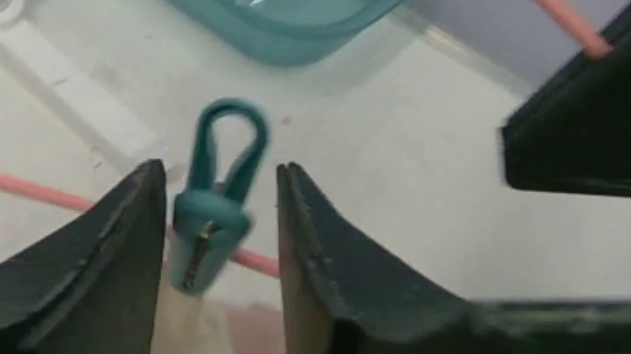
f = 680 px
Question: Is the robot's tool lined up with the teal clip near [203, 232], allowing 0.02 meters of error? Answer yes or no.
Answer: No

